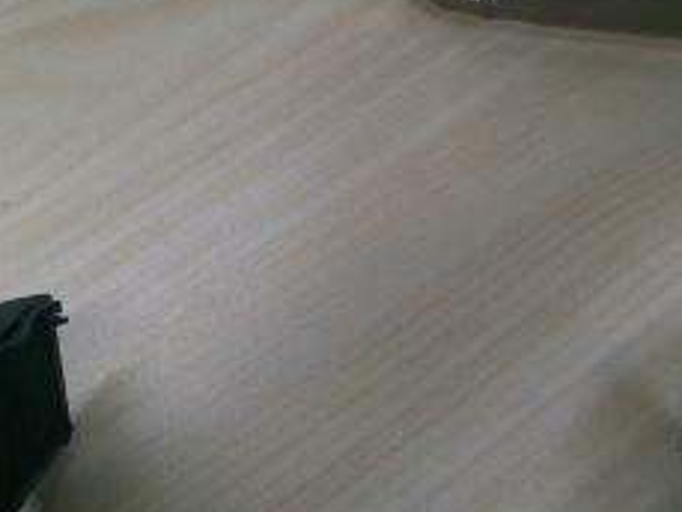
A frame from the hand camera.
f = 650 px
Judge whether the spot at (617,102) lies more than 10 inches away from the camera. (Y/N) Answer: N.
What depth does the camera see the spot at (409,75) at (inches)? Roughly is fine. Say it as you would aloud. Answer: Five inches.
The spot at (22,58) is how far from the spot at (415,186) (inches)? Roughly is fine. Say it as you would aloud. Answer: Three inches.
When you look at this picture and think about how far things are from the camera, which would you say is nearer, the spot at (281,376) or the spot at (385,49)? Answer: The spot at (281,376).
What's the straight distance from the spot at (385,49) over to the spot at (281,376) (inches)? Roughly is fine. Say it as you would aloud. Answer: Three inches.
